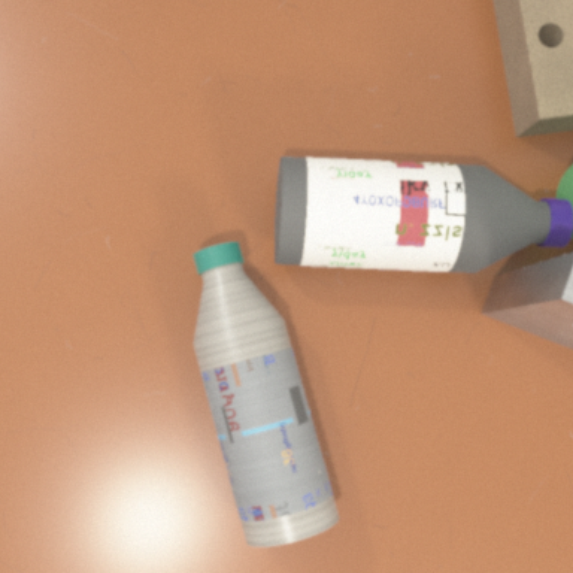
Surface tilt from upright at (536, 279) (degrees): 0°
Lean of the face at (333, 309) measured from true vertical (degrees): 90°
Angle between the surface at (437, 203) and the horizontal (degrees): 3°
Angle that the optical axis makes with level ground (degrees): 83°
